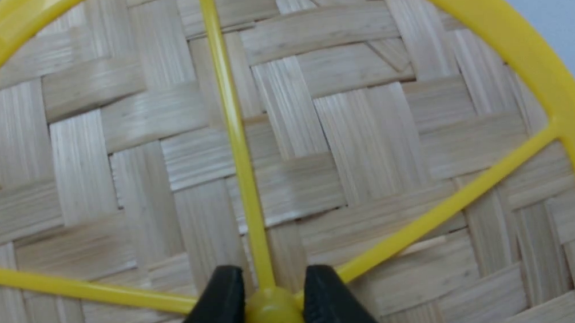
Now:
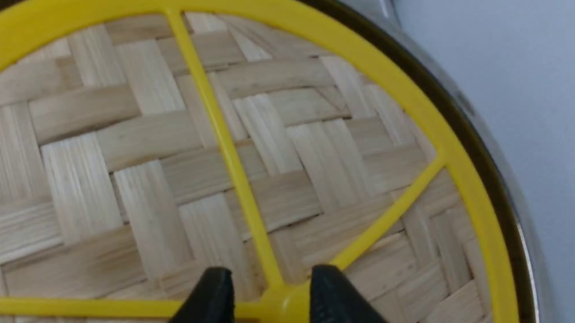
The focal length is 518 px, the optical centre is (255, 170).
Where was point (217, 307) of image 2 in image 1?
on the gripper
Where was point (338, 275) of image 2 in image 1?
on the gripper
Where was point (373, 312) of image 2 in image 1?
on the gripper
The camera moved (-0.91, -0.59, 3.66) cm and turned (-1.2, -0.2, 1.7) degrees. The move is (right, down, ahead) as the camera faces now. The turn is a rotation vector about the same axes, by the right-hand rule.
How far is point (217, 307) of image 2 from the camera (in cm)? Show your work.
Match in image 1: it moves with the camera, so can't triangulate
Estimated depth ≈ 9.6 cm
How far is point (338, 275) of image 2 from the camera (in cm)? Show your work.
Match in image 1: it moves with the camera, so can't triangulate
Estimated depth ≈ 10.8 cm
